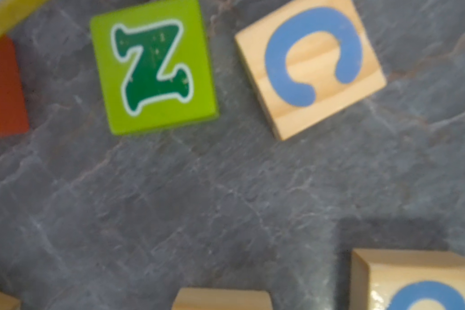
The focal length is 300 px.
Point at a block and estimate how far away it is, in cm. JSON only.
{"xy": [308, 56], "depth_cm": 7.9}
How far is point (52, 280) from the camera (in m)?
0.106
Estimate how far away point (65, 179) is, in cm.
10.1
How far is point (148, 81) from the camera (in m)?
0.077
